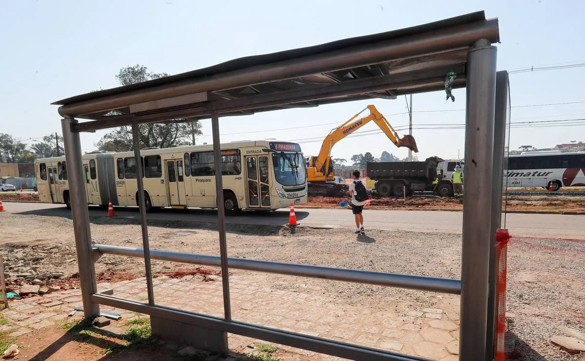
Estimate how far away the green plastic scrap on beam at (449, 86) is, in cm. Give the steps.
Endpoints: (454, 71), (452, 101)
Actual size ≈ 17.7 cm
Size in the image = sqrt((454 - 452)^2 + (101 - 71)^2) = 30 px
Focal length ≈ 330 px
Distance = focal length * actual size / size in the image = 330 * 17.7 / 30 = 194.7 cm
